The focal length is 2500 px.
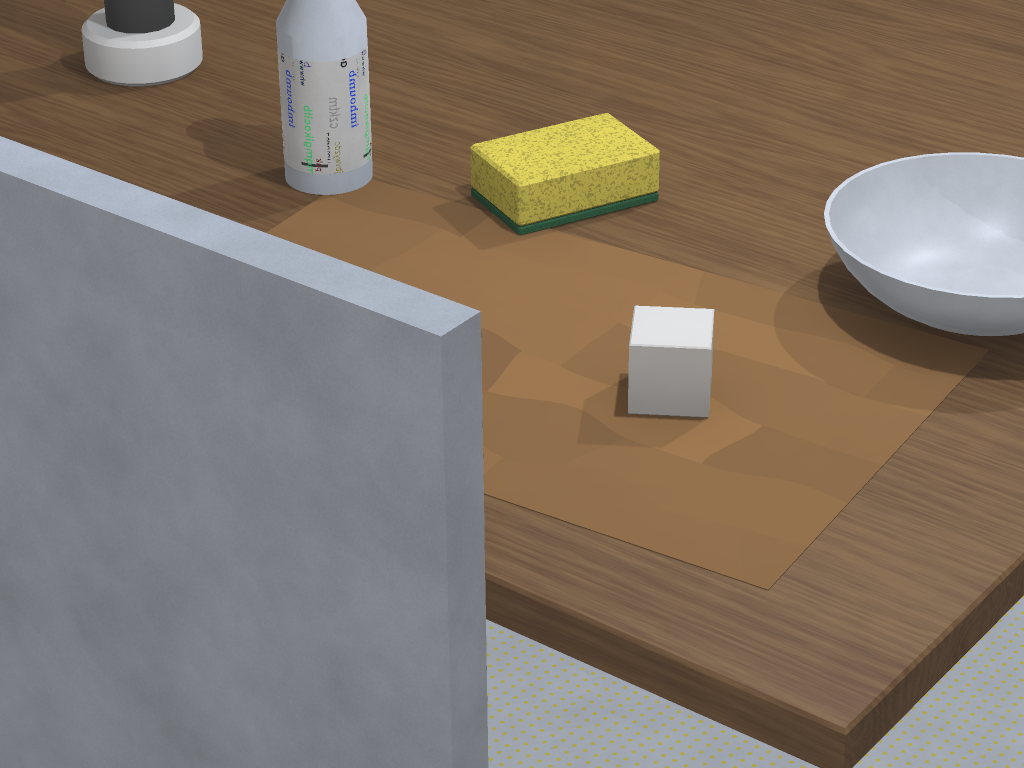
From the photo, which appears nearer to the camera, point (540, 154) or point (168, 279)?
point (168, 279)

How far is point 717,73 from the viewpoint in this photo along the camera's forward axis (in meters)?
1.816

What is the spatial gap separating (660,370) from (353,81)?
34.8cm

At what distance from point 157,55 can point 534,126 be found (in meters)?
0.280

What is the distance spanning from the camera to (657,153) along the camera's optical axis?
1.618 meters

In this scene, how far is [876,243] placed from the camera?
1543 mm

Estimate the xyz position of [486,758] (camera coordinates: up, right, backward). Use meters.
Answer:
(-0.131, -0.009, -0.876)

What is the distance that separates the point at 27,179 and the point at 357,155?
78.1cm

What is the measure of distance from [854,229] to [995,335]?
122 millimetres

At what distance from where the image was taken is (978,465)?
1.359 m

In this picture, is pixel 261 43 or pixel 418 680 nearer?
pixel 418 680

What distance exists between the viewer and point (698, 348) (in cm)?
138.0

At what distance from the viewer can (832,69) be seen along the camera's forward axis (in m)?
1.820

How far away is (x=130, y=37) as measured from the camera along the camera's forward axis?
179.3 centimetres

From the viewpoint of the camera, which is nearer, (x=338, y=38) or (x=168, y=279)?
(x=168, y=279)

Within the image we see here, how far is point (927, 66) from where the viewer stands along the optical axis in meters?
1.824

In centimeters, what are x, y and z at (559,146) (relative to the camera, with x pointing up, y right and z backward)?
(15.4, 3.1, -162.4)

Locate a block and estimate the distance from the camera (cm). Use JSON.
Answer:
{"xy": [670, 361], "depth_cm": 138.6}
